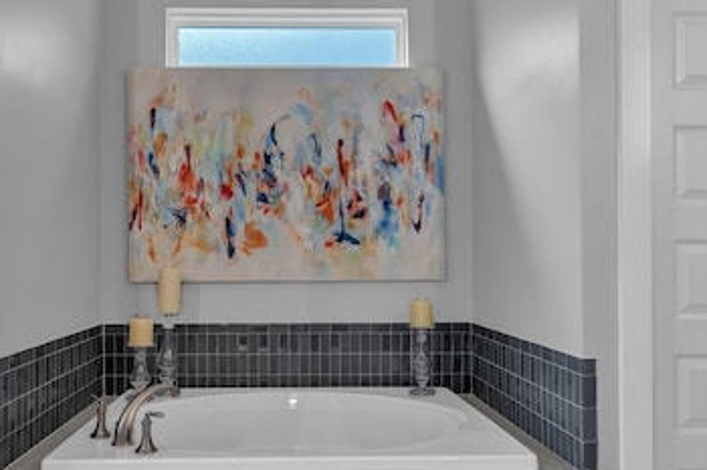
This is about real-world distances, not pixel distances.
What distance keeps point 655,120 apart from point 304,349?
5.02 ft

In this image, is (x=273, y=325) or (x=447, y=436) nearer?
(x=447, y=436)

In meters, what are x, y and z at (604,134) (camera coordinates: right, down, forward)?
(0.65, -0.26, 2.45)

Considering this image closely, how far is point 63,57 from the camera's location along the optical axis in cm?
292

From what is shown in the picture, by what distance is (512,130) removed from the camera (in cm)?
303

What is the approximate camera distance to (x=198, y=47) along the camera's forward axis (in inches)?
139

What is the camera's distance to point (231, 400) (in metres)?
3.24

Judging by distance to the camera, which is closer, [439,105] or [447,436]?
[447,436]

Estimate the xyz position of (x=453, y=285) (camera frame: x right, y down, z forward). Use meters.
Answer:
(0.38, 0.20, 3.57)

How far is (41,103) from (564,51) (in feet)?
4.95

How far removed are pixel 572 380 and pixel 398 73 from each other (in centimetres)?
150

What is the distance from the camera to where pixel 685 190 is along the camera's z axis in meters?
2.68

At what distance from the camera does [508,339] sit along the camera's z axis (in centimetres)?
306

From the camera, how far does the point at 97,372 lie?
3.37 m

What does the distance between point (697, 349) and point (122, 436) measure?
1641mm

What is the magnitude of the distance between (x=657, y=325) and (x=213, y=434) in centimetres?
151

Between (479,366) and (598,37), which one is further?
(479,366)

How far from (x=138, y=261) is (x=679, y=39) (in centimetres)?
199

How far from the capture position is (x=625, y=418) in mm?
2426

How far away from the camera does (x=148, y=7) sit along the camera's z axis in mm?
3478

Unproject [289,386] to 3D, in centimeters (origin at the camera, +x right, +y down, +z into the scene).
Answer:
(-24, 58, 347)
